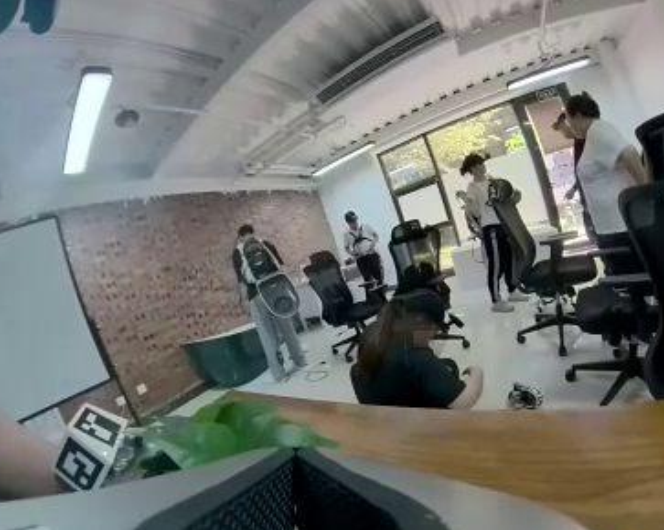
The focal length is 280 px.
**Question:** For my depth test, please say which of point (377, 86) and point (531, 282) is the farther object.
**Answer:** Point (377, 86)

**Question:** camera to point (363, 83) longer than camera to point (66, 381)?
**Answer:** Yes

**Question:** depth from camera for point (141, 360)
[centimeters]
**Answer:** 237 centimeters

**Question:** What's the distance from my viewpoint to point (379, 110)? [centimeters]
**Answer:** 411 centimeters

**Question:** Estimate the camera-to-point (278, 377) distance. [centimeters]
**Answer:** 261 centimeters

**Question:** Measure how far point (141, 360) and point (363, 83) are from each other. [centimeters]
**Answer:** 358 centimeters

